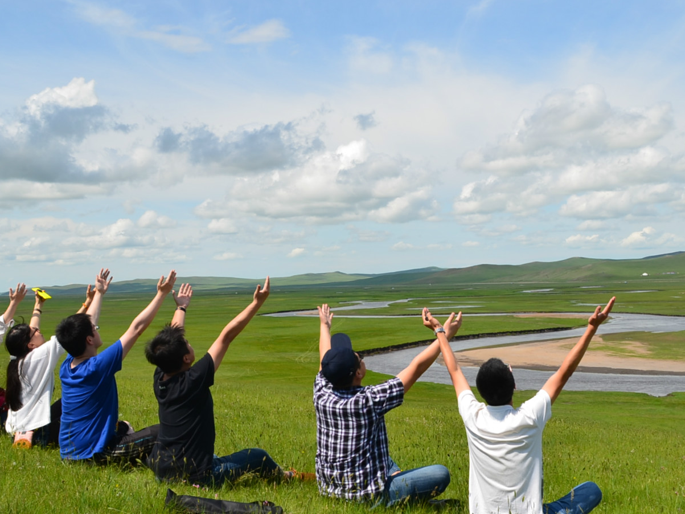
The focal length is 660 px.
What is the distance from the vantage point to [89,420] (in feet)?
28.4

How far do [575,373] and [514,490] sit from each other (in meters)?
41.6

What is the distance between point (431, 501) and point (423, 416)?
45.3ft

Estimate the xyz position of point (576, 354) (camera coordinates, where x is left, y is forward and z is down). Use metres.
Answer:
(-2.30, 6.50, 0.96)

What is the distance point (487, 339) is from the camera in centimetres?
6494

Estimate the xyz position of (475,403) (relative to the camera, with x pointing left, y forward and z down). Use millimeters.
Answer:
(-1285, 6386, 1424)

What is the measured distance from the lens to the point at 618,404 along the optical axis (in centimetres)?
3155

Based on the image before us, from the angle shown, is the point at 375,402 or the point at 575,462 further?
the point at 575,462

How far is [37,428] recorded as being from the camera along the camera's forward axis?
9.48 meters

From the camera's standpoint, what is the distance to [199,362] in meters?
7.11

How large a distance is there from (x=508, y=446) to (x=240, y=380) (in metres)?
33.6

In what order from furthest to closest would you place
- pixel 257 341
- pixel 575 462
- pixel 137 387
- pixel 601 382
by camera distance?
pixel 257 341 > pixel 601 382 > pixel 137 387 > pixel 575 462

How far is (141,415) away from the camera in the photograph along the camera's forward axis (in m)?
14.5

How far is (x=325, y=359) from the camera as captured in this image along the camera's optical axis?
6.98 metres

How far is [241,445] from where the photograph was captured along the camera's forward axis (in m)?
11.3

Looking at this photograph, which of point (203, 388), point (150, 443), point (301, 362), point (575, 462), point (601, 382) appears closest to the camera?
point (203, 388)

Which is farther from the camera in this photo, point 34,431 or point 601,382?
point 601,382

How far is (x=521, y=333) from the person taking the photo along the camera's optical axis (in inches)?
2737

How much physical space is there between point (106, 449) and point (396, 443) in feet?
21.7

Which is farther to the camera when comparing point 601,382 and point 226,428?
point 601,382

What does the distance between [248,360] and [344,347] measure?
43622 millimetres

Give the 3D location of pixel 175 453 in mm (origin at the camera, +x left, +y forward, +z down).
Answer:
(1906, 7511, 2258)

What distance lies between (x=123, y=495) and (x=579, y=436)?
14745mm
